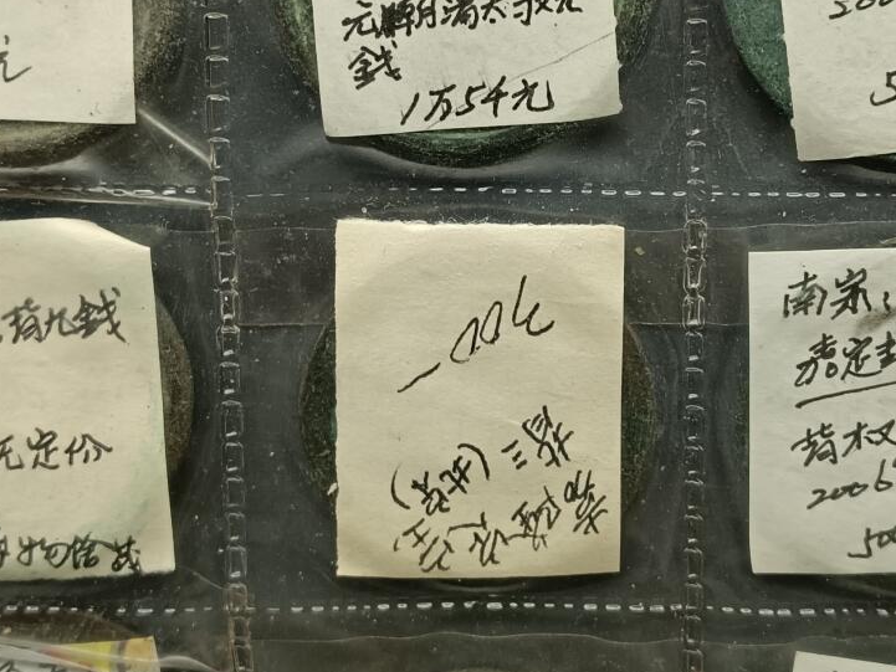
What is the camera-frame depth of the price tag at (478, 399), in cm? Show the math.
Edges: (478, 223), (478, 581)
Real size across the view ≈ 3.3 cm
Size in the image = 581 − 223 = 358 px
Focal length ≈ 1680 px
Distance from the camera = focal length × real size ÷ size in the image = 1680 × 3.3 ÷ 358 = 15.5 cm
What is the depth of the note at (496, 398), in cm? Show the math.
Edges: (478, 224), (478, 580)
Real size across the view ≈ 3.2 cm
Size in the image = 580 − 224 = 356 px
Distance from the camera = focal length × real size ÷ size in the image = 1680 × 3.2 ÷ 356 = 15.1 cm
